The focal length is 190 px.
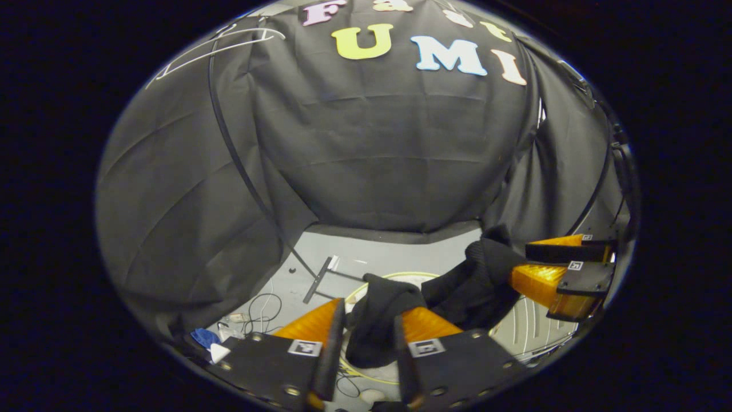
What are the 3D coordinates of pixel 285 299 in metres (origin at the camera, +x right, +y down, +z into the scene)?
(-0.434, 0.559, 0.807)

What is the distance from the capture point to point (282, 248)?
1087 mm

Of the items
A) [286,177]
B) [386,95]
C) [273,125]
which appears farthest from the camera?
[286,177]

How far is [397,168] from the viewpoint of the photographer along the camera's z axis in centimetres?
85.8

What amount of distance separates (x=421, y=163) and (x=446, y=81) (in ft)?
1.582

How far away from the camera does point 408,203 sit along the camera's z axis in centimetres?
97.5

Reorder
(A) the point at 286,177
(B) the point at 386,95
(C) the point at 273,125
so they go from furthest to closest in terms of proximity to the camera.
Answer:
(A) the point at 286,177
(C) the point at 273,125
(B) the point at 386,95

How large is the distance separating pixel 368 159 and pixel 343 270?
0.649 m

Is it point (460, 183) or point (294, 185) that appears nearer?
point (460, 183)

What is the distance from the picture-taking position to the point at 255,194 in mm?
493

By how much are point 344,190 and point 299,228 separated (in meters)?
0.460

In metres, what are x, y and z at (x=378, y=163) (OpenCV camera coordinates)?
(0.065, -0.248, 0.859)

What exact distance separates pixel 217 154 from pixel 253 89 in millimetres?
453

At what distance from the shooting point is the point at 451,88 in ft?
1.879

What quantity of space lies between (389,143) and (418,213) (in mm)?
464

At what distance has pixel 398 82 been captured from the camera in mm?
608

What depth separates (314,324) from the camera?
96 mm

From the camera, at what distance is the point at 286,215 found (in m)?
1.072

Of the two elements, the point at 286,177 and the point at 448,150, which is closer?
the point at 448,150

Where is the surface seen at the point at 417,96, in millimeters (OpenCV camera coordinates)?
(226, -554, 634)

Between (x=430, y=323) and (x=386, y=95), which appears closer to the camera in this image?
(x=430, y=323)

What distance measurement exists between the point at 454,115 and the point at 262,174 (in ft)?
3.398

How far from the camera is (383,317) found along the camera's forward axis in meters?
0.121
